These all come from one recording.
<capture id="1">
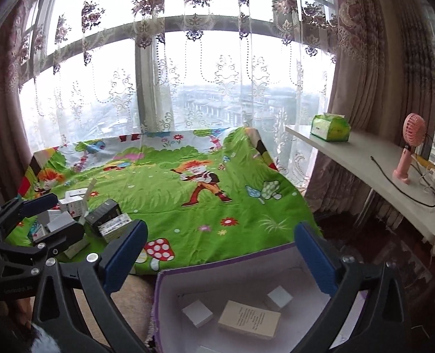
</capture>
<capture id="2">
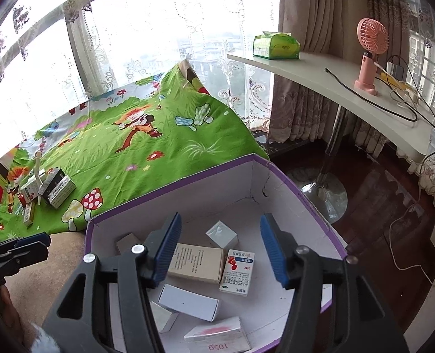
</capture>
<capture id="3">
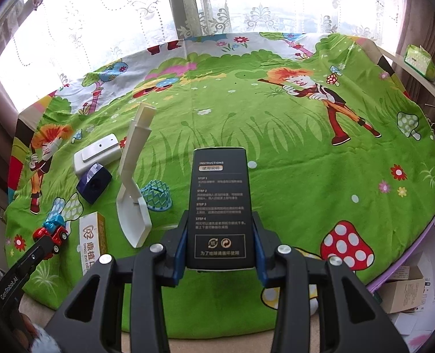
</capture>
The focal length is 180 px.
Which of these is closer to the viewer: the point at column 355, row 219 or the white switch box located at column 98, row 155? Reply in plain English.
The point at column 355, row 219 is nearer the lens.
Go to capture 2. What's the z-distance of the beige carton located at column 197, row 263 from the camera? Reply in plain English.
It's about 23.1 centimetres away.
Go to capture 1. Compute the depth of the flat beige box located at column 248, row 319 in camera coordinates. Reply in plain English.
That's 21.7 centimetres.
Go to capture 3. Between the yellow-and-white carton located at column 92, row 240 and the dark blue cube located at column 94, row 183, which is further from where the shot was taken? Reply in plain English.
That's the dark blue cube.
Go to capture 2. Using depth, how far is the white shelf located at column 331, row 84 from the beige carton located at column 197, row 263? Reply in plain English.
approx 41.3 centimetres
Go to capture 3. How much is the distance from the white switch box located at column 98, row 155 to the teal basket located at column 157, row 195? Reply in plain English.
My estimate is 13.5 centimetres.
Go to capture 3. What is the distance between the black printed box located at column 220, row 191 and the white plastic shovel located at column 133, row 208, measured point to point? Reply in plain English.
About 9.7 centimetres, straight-line.
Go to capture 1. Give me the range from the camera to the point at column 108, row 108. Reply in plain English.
65.9 centimetres or so.
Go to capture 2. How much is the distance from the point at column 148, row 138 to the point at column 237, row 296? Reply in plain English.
Around 35.9 centimetres, point to point.
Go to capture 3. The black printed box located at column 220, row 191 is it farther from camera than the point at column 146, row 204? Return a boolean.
False
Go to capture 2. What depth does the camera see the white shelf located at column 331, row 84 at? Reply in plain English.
Approximately 27.5 centimetres.
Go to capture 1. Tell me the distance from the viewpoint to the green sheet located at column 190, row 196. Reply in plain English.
43.5 centimetres, roughly.
